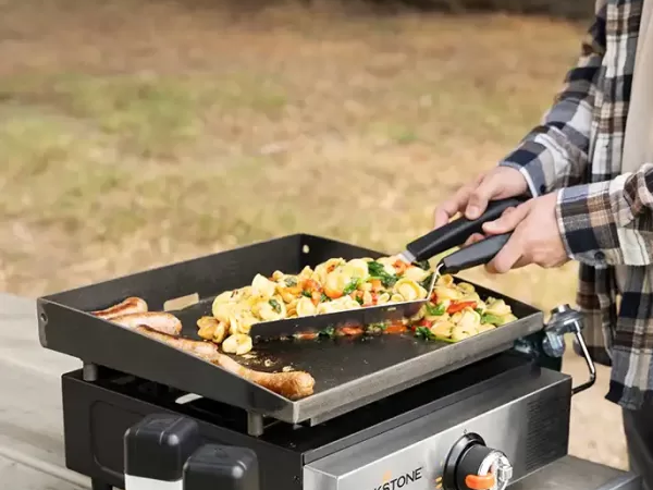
how far away is the shirt cuff near (590,223) from the blackstone griddle near (334,436)
In meters, please. Leave out the unit.

0.48

How far should the jaws open to grab the shirt cuff near (590,223), in meters? Leave out the unit.

0.11

Of the shirt cuff near (590,223) and the black bottle cap near (221,480), which sits deeper in the scene?

shirt cuff

